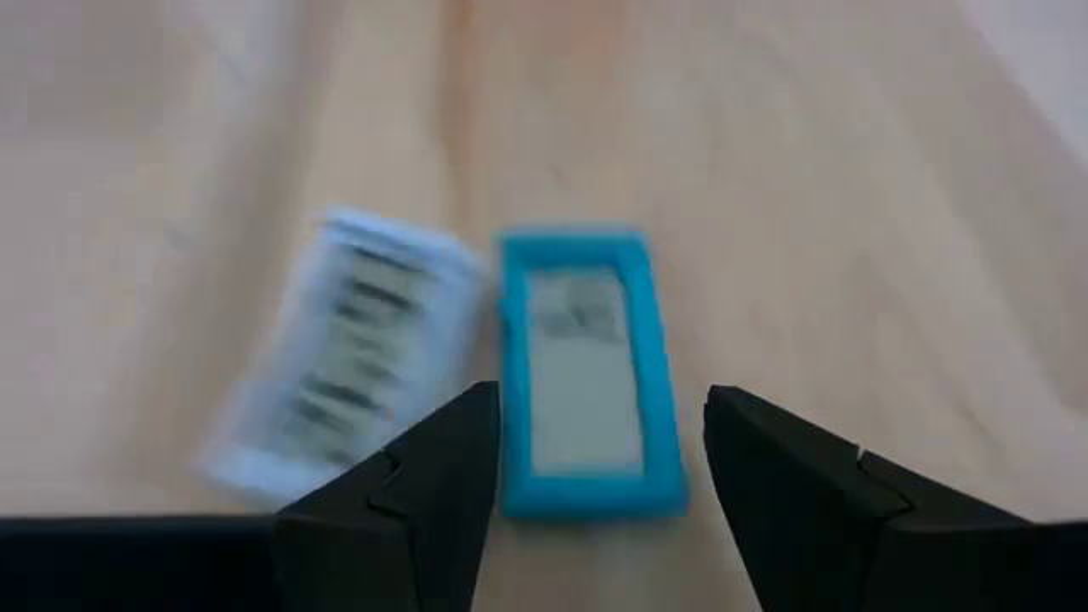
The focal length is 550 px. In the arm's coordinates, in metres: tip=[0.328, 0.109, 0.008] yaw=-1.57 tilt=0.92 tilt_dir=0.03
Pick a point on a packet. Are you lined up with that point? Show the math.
Packet: at (578, 374)
Going straight down, the gripper lands at: (601, 408)
Error right in the image ≈ -0.004 m
Error up in the image ≈ 0.008 m
Image right, in the arm's axes = (cos(yaw), sin(yaw)) = (cos(-1.57), sin(-1.57)) = (0.001, -1.000)
Image up, in the arm's axes = (-sin(yaw), cos(yaw)) = (1.000, 0.001)
Move = error right × image right + error up × image up = -0.004 × (0.001, -1.000) + 0.008 × (1.000, 0.001) = (0.008, 0.004) m
New position = tip + move = (0.328, 0.109) + (0.008, 0.004) = (0.336, 0.113) m
Distance to move = √(0.008² + 0.004²) = 0.009 m
Lined up (within 0.02 m)? 0.009 < 0.02, so yes
